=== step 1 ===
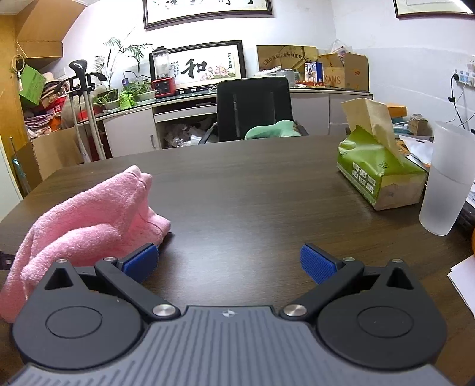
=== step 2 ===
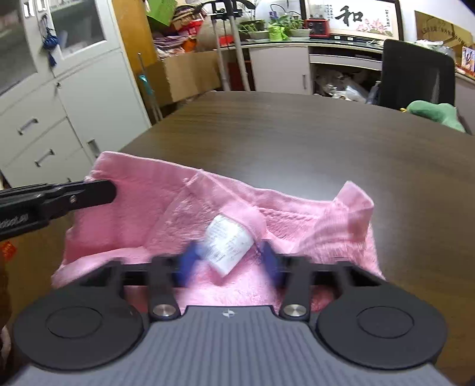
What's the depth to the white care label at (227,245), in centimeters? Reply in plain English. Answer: I'd say 16.1 cm.
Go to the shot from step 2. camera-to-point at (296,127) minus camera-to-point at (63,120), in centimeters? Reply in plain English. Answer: Looks like -40.3 cm.
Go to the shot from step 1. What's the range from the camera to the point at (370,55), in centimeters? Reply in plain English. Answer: Somewhere near 120.8 cm.
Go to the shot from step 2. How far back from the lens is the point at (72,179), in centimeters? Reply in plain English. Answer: The depth is 87.0 cm.
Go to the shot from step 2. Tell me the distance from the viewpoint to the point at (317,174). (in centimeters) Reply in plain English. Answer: 25.0 cm or so.
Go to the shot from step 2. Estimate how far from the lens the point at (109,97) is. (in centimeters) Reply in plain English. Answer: Around 91.8 cm.
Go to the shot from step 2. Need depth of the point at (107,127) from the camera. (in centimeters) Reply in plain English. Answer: It's roughly 97.0 cm from the lens.
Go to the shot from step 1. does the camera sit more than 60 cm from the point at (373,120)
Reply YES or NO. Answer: NO.
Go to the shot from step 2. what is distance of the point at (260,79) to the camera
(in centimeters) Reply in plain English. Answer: Close to 139.8 cm.
